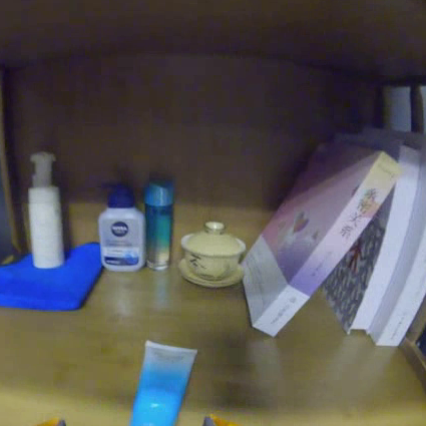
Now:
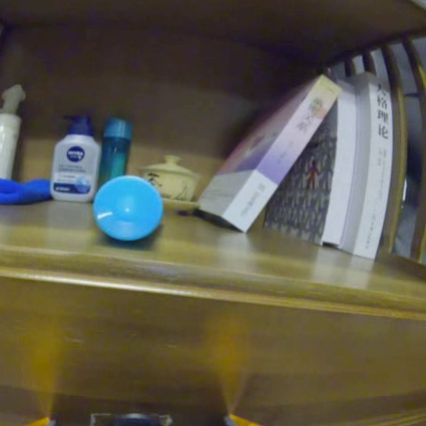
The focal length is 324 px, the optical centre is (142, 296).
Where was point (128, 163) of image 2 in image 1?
[174, 226]
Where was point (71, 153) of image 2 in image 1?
[115, 229]
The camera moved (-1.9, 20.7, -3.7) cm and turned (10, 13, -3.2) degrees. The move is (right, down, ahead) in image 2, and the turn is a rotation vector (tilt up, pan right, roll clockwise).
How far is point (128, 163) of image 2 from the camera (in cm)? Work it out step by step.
Match in image 1: (174, 226)
Lens distortion: too large to triangulate
Estimated depth ≈ 48.9 cm
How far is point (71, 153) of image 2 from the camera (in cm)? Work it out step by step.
Match in image 1: (115, 229)
Lens distortion: too large to triangulate
Estimated depth ≈ 43.8 cm
